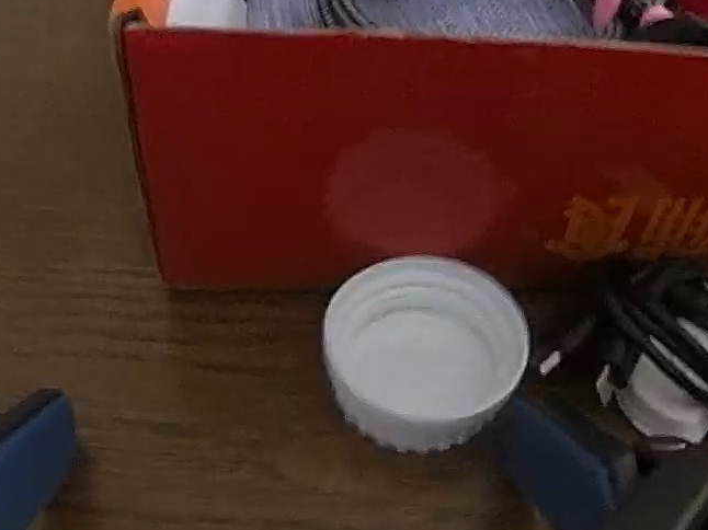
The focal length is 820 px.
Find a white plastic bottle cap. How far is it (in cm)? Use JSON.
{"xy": [423, 341], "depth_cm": 16.1}
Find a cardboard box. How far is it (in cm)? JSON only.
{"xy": [296, 158], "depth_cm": 15.7}
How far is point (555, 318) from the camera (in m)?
0.178
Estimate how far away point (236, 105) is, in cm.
14.8
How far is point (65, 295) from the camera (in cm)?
19.3
